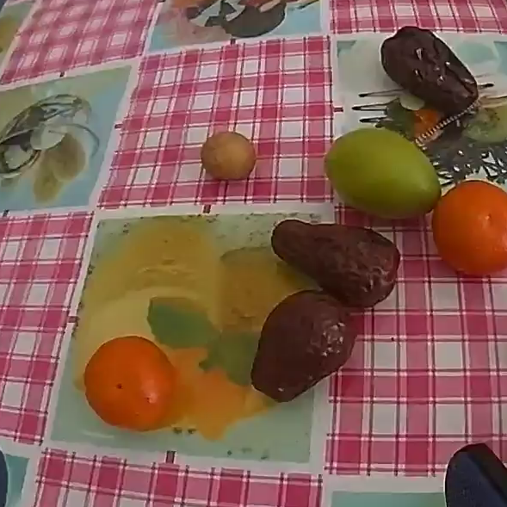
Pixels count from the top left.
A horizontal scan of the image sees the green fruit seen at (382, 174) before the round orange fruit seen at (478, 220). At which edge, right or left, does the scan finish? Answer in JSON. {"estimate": "right"}
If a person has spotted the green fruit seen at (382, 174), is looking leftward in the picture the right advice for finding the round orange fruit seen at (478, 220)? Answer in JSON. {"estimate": "no"}
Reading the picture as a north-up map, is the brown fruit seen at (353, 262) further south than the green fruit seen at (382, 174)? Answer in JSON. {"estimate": "yes"}
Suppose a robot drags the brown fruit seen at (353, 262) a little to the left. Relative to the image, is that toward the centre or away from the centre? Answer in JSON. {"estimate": "toward the centre"}
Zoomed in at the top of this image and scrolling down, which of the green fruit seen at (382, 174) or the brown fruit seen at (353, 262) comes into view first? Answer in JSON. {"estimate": "the green fruit"}
